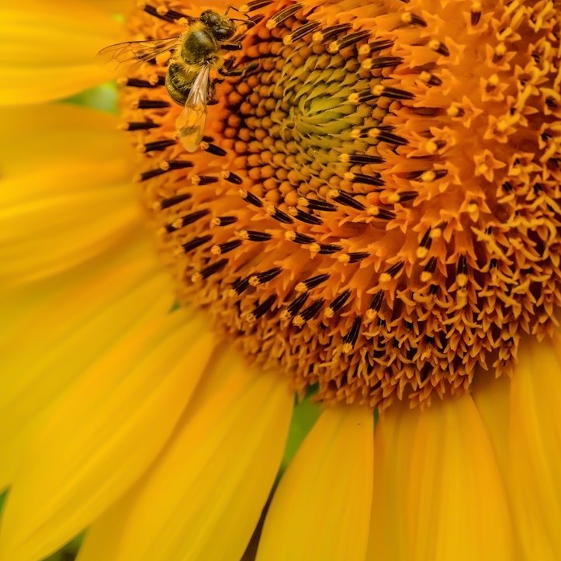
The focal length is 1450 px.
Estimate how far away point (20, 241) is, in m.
0.175
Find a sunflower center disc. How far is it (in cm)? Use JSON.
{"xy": [381, 113], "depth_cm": 15.6}
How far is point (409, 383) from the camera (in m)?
0.165
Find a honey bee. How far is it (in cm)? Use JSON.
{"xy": [185, 67], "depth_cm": 16.3}
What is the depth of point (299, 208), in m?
0.159
